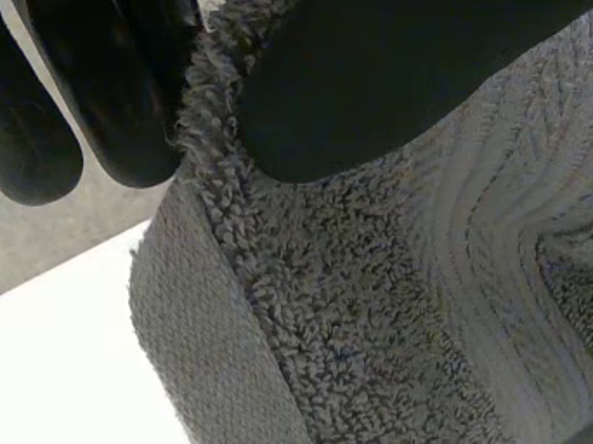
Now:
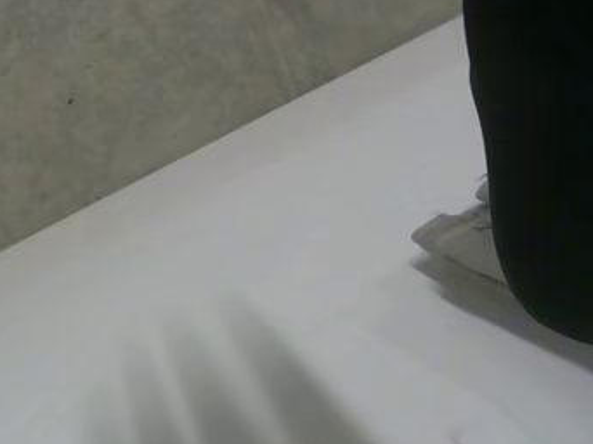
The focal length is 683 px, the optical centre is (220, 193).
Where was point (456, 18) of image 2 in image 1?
hidden
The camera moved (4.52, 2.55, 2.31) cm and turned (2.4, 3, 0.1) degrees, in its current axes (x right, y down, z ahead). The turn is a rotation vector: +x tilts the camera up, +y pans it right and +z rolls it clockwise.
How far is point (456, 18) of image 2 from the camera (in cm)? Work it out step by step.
Same point in image 1: hidden, so can't triangulate
Depth ≈ 73.2 cm
